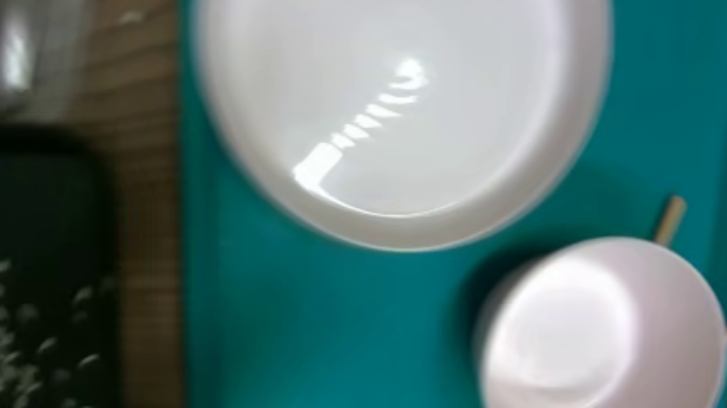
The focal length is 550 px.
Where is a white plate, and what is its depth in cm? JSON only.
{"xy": [405, 93], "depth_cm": 25.8}
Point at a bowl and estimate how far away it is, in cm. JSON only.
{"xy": [603, 334], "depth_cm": 29.8}
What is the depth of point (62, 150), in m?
0.239
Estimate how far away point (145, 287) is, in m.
0.260
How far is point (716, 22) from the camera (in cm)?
28.6
